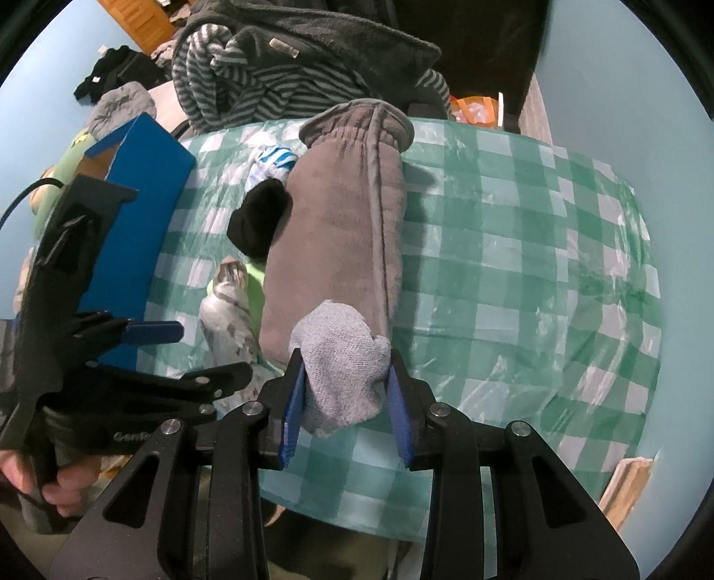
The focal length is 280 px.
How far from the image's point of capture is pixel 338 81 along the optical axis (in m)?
0.374

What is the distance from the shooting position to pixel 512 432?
0.198 feet

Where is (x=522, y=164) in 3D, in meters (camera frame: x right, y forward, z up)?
(0.170, 0.204, 0.119)

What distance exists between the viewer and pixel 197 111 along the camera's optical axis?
1.381 feet

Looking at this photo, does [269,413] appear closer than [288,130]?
Yes

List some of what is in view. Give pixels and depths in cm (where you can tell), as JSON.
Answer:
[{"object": "blue cardboard box", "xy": [143, 210], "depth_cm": 24.3}, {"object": "grey sock", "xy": [342, 357], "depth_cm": 11.5}, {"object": "checked tablecloth", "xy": [513, 250], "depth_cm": 19.1}, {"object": "wooden board", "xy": [629, 486]}]

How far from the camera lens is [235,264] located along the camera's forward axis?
7.96 inches

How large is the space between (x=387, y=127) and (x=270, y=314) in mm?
164

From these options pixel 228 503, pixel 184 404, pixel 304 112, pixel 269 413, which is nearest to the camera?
pixel 228 503

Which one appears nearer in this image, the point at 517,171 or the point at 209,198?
the point at 517,171

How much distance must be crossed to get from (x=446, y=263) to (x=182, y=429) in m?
0.198

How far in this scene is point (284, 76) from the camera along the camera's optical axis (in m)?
0.392

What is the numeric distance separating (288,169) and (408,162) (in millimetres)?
108

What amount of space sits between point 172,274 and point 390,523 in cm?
32.6

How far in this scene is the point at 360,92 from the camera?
379 millimetres

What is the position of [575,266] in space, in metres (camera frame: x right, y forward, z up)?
(0.196, 0.173, 0.020)

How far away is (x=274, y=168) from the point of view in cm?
20.7

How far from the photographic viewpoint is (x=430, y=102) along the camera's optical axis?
34.5 cm
